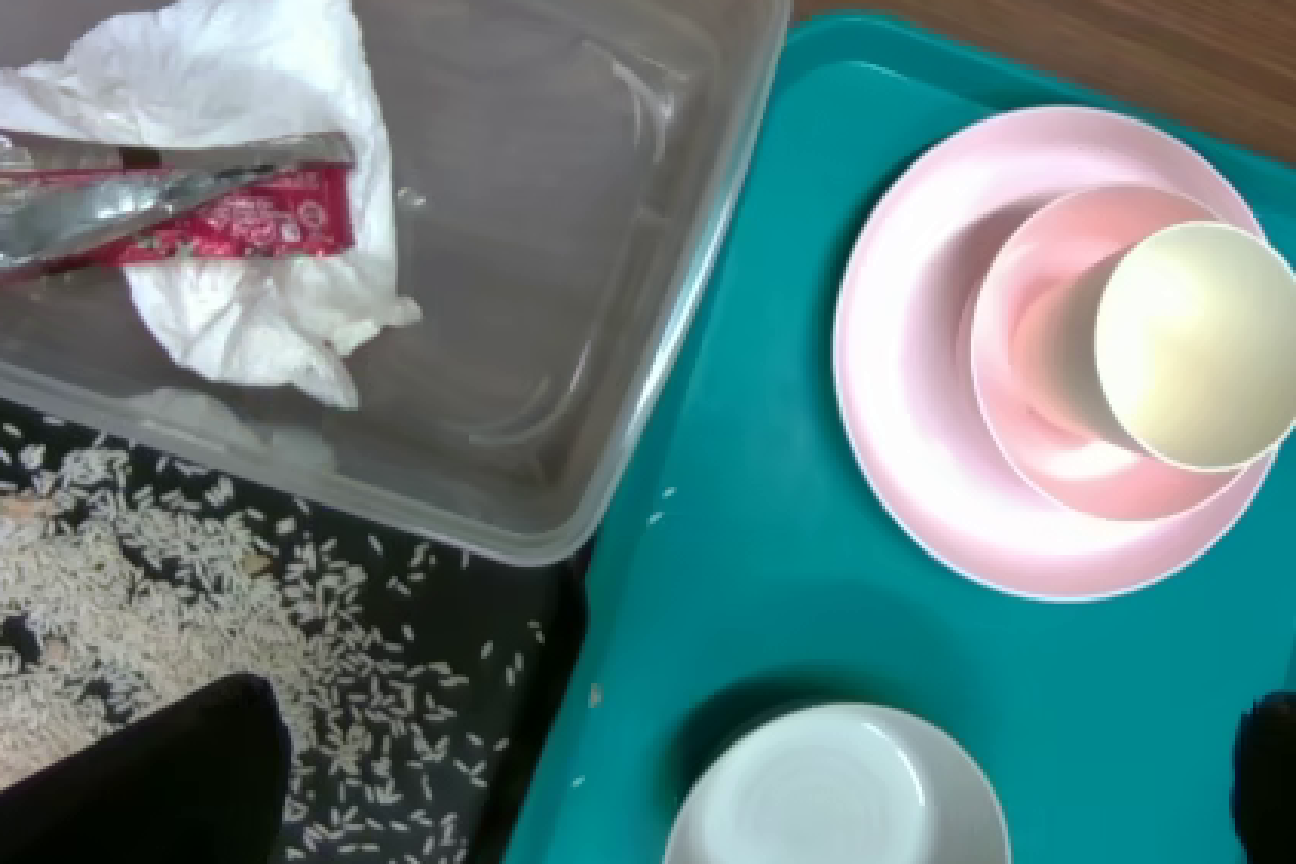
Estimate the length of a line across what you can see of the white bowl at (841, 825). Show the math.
True span: about 11.7 cm
Opposite edges: (678, 816), (1003, 816)
Apparent span = 1003 - 678 = 325 px
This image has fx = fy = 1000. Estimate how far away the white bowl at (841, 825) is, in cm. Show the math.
Depth = focal length * true span / apparent span = 1000 * 11.7 / 325 = 36.0 cm
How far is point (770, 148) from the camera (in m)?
0.38
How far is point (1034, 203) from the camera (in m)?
0.39
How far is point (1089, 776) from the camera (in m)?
0.40
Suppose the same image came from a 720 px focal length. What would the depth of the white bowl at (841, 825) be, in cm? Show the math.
Depth = focal length * true span / apparent span = 720 * 11.7 / 325 = 25.9 cm
